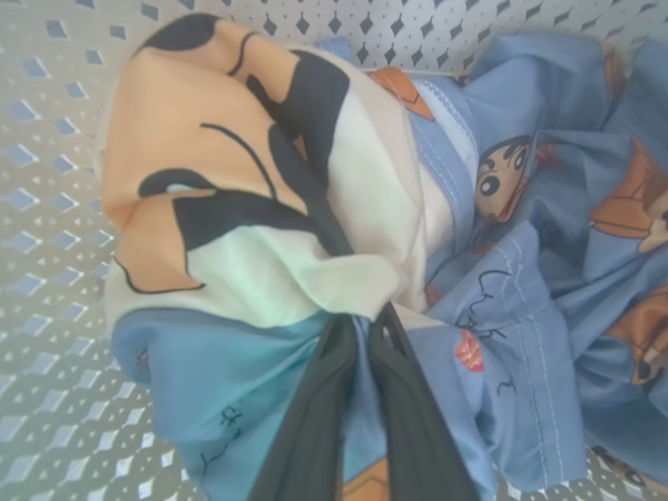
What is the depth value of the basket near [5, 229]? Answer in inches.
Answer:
3.6
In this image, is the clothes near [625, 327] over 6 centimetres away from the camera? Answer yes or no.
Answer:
Yes
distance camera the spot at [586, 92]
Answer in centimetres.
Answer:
12.7
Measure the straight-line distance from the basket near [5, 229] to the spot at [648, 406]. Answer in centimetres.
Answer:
19.8
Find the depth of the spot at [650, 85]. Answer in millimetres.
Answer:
116
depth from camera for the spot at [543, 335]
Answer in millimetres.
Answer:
107
